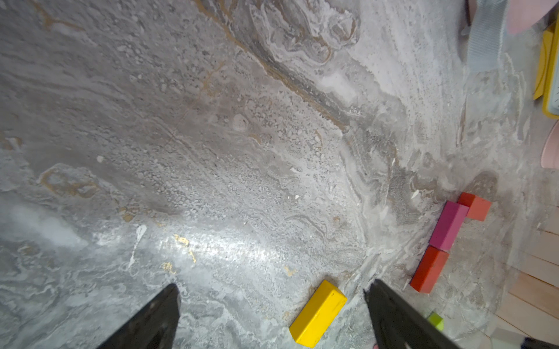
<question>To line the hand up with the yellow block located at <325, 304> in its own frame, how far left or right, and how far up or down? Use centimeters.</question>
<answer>Move the gripper 4.8 centimeters to the right and 9.7 centimeters down.</answer>
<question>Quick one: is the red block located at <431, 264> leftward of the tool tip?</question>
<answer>no</answer>
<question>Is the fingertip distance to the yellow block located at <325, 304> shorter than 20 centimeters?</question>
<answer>yes</answer>
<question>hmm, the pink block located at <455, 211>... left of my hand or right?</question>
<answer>Right, no doubt.</answer>
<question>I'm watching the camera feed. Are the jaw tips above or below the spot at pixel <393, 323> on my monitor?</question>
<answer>The jaw tips appear above the spot at pixel <393, 323> in the photo.</answer>
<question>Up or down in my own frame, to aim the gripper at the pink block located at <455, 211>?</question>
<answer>For pointing at the pink block located at <455, 211>, the required vertical shift in the gripper's frame is down.</answer>
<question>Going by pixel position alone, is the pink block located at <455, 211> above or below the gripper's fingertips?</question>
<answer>In the photo, the pink block located at <455, 211> is above the gripper's fingertips.</answer>
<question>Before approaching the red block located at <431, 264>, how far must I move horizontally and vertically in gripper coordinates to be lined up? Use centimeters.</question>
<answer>The sideways and vertical offset from the gripper's axis to the red block located at <431, 264> is 20.9 centimeters to the right and 12.6 centimeters down.</answer>
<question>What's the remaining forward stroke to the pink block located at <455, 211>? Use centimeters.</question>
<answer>14.2 centimeters more.</answer>
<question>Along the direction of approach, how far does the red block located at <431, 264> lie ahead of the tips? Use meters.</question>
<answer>Approximately 0.121 meters.</answer>
